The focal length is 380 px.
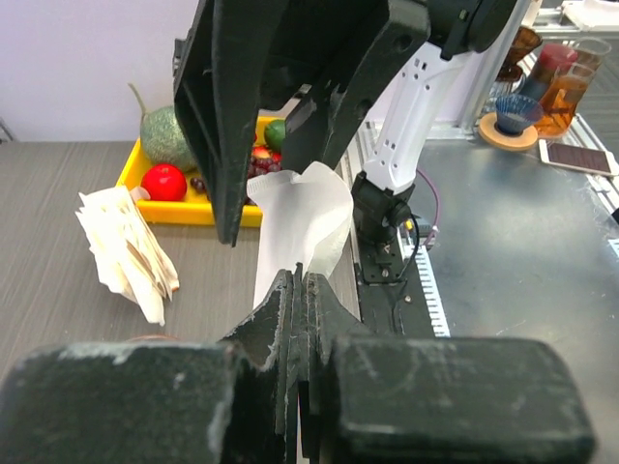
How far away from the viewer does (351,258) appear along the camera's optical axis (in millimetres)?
641

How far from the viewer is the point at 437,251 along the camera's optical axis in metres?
0.66

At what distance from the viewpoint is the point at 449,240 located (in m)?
0.67

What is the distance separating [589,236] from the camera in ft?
2.24

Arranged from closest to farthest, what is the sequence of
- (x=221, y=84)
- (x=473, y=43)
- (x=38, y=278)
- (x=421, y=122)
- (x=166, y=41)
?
(x=221, y=84) < (x=473, y=43) < (x=421, y=122) < (x=38, y=278) < (x=166, y=41)

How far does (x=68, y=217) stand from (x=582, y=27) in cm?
140.7

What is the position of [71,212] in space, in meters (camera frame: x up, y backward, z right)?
(0.040, -0.682, -0.434)

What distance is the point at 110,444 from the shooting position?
1.14 inches

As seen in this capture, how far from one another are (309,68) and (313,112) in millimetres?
21

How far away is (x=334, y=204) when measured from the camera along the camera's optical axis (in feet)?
0.51

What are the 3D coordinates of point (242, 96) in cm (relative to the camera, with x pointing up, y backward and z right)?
(5.3, -14.5, -2.6)

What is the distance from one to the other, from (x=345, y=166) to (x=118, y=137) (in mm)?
505

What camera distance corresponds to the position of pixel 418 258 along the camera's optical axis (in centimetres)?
64.5

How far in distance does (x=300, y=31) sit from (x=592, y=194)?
0.82 metres

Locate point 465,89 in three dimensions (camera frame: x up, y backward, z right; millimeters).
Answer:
(306, -797, 328)

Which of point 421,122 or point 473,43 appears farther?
point 421,122

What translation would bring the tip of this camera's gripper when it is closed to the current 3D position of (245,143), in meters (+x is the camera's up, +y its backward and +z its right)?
(0.056, -0.011, -0.024)

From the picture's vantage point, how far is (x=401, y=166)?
50.4cm

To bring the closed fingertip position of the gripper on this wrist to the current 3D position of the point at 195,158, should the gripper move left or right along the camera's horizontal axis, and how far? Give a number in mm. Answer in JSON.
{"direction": "left", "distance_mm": 55}

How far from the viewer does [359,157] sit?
2.601ft

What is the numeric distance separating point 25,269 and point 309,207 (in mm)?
645

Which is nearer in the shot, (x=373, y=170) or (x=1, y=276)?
(x=373, y=170)

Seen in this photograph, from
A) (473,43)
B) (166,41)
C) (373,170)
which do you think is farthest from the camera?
(166,41)

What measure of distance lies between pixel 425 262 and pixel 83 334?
541 mm

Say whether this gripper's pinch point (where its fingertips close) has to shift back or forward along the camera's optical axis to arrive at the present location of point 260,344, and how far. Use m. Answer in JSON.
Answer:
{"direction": "back", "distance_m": 0.071}

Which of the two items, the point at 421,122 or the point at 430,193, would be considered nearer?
the point at 421,122

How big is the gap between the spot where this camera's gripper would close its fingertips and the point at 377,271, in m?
0.48
